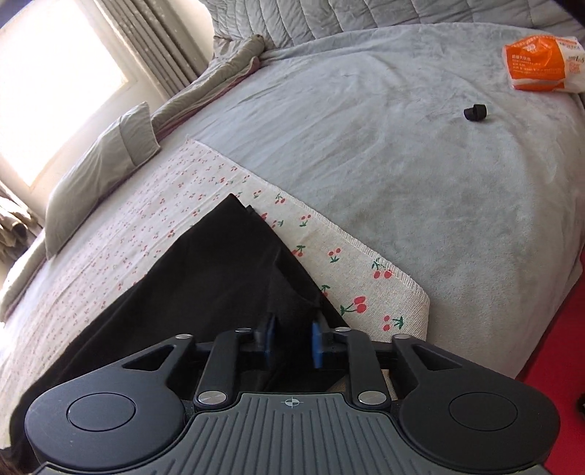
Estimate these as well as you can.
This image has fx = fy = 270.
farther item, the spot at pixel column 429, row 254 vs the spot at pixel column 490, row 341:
the spot at pixel column 429, row 254
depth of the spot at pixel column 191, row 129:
754 millimetres
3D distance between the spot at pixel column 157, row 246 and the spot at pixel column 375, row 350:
346 millimetres
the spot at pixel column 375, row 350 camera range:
81 millimetres
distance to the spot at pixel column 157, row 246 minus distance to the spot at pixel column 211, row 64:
-870 millimetres
